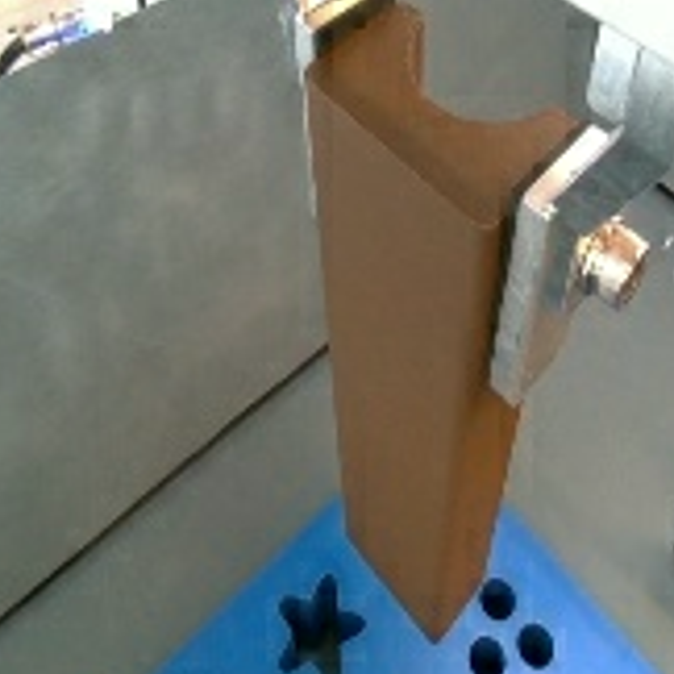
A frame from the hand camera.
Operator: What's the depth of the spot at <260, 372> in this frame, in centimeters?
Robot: About 46.5 cm.
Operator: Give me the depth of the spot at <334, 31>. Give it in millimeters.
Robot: About 137 mm.
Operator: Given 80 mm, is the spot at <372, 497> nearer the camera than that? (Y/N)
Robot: N.
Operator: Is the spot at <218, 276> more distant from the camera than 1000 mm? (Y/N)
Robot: N.
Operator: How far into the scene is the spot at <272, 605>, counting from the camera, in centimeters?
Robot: About 33.6 cm.
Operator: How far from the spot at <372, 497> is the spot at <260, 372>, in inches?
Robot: About 10.8 in.
